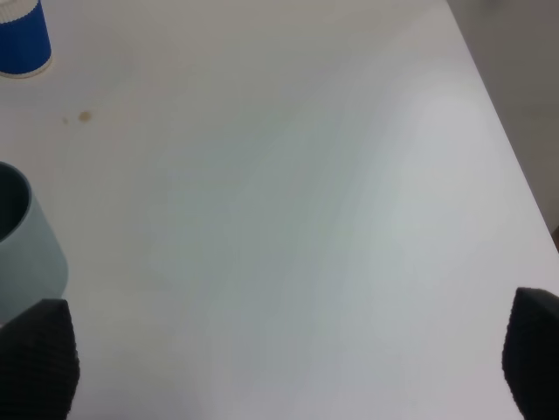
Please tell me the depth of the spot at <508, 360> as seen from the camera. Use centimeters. 12.2
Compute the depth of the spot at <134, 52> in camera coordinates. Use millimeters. 547
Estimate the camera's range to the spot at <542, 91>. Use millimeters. 905
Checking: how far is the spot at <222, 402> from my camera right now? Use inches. 13.3
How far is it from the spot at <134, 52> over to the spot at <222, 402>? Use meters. 0.372
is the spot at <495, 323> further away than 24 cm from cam yes
